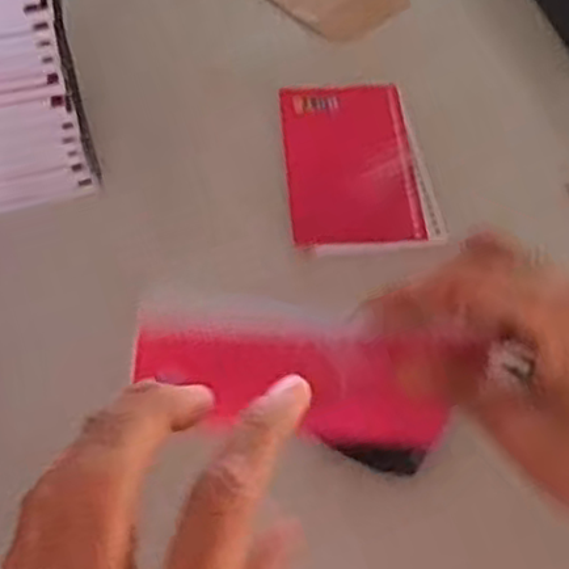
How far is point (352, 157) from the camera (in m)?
0.55
